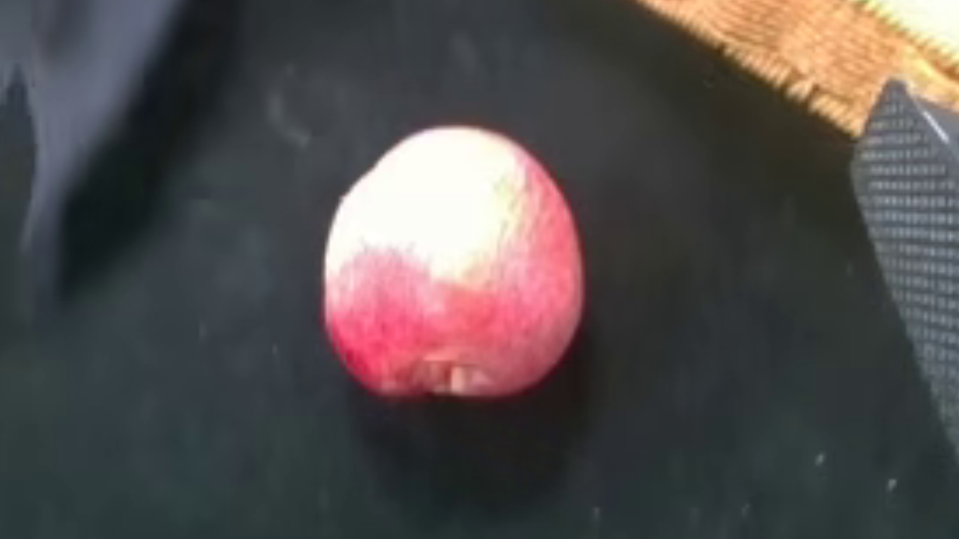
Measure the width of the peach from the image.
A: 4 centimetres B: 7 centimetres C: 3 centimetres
B

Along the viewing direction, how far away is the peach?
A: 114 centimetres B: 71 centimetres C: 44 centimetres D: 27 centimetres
D

